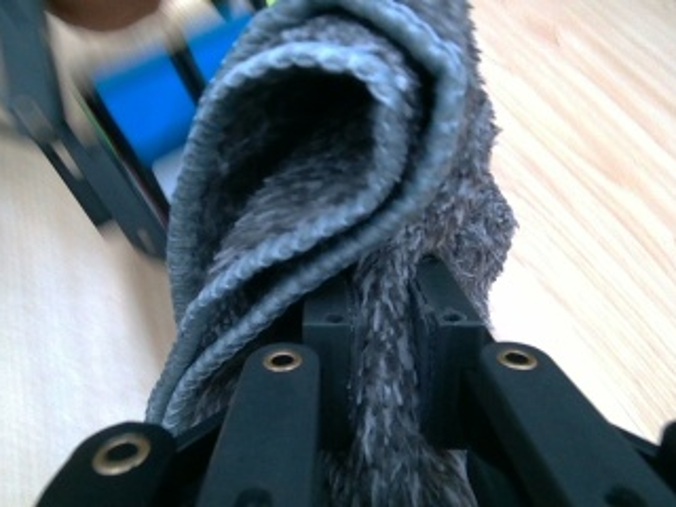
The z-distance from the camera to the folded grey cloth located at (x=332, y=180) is 0.079 metres.
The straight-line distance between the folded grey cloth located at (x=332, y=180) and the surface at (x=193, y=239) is 0.030 metres.
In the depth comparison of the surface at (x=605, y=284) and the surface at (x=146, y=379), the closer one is the surface at (x=146, y=379).
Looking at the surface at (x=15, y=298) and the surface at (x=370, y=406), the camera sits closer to the surface at (x=370, y=406).
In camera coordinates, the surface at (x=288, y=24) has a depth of 0.076 metres.
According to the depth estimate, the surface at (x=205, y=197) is 0.085 metres from the camera.
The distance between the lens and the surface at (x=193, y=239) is 0.087 metres.
